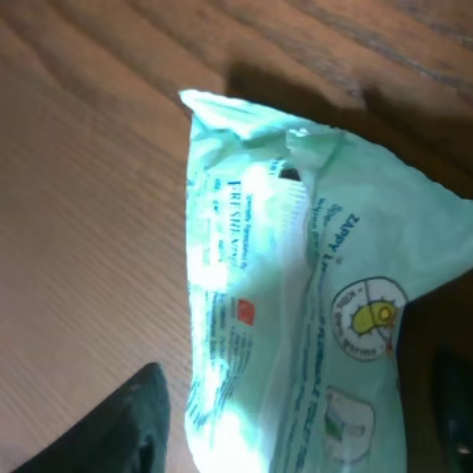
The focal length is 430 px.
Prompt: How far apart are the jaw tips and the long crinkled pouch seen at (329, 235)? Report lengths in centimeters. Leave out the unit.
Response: 3.9

